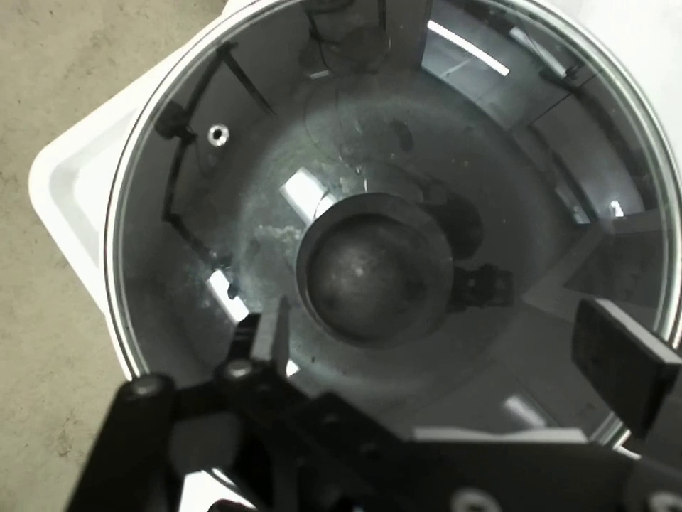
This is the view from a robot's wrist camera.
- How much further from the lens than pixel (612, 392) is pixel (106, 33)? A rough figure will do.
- It's 93 centimetres farther away.
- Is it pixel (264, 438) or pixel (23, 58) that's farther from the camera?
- Pixel (23, 58) sits farther back.
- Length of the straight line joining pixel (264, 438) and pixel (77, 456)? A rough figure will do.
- My estimate is 133 centimetres.
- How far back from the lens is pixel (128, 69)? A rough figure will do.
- Estimated at 108 centimetres.
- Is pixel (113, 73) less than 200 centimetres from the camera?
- Yes
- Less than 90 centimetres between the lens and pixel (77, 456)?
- No
